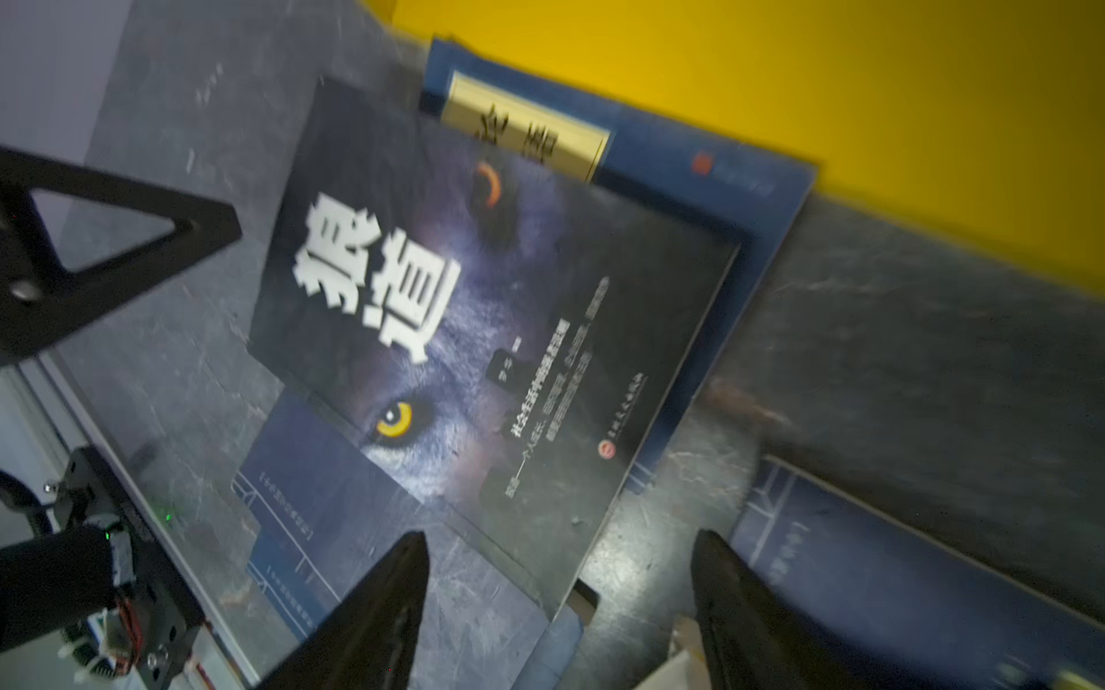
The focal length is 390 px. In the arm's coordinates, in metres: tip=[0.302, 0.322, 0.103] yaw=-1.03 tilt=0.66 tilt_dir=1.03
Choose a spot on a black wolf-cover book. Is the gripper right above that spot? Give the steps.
Black wolf-cover book: at (481, 307)
Going straight down, the gripper lands at: (604, 498)
Error right in the picture ≈ -0.050 m
Error up in the picture ≈ 0.068 m
Picture right, in the arm's axes = (cos(yaw), sin(yaw)) = (cos(-1.03), sin(-1.03)) = (0.515, -0.857)
Picture up, in the arm's axes = (-sin(yaw), cos(yaw)) = (0.857, 0.515)
Move = error right × picture right + error up × picture up = -0.050 × (0.515, -0.857) + 0.068 × (0.857, 0.515) = (0.033, 0.078) m
Target = tip + move = (0.302, 0.322) + (0.033, 0.078) = (0.335, 0.400) m
Length of the move = √(0.033² + 0.078²) = 0.085 m
Lined up (within 0.02 m)? 0.085 ≥ 0.02, so no
